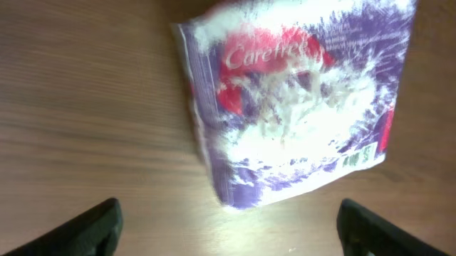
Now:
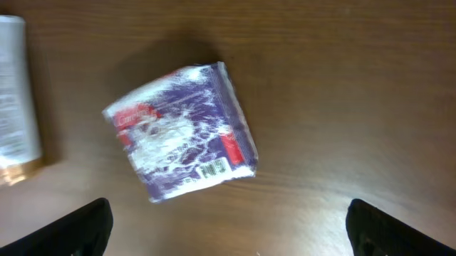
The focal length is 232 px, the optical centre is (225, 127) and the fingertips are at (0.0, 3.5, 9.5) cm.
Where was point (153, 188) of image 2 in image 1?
[249, 191]
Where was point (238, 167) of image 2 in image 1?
[380, 155]
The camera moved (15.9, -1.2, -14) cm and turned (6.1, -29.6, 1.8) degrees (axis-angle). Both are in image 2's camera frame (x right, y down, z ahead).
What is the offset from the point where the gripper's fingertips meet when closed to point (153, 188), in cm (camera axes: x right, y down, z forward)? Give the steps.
Match in image 1: (249, 191)
Lens distortion: small
Without the rotation = (249, 191) rotated by (-6.1, 29.6, -1.8) degrees = (398, 234)
Parallax in x = 398 - 153 = 245 px
Pixels from centre = 398 - 225 = 173 px
Depth = (focal length * move right - pixels from centre * move ahead) / parallax = (232 * 15.9 - 173 * (-14)) / 245 = (3688.8 - (-2422)) / 245 = 6110.8 / 245 = 24.9 cm
Right of the camera ~ -7.8 cm
Down from the camera ~ 6.7 cm
Offset = (right, down, depth) - fingertips = (-7.8, 6.7, 24.9) - (0.0, 3.5, 9.5) = (-7.8, 3.2, 15.4) cm
Would the fingertips close on that exact spot? no
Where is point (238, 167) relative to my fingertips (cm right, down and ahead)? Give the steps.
Match in image 1: (380, 155)
Lens distortion: small
Without the rotation = (380, 155) rotated by (-6.1, 29.6, -1.8) degrees = (702, 205)
Parallax in x = 702 - 238 = 464 px
Pixels from centre = 702 - 225 = 477 px
Depth = (focal length * move right - pixels from centre * move ahead) / parallax = (232 * 15.9 - 477 * (-14)) / 464 = (3688.8 - (-6678)) / 464 = 10366.8 / 464 = 22.3 cm
Right of the camera = (x - centre x) * depth / focal length = (238 - 225) * 22.3 / 232 = 1.2 cm
Down from the camera = (y - centre y) * depth / focal length = (167 - 127) * 22.3 / 232 = 3.8 cm
Offset = (right, down, depth) - fingertips = (1.2, 3.8, 22.3) - (0.0, 3.5, 9.5) = (1.2, 0.3, 12.8) cm
Would the fingertips close on that exact spot? no
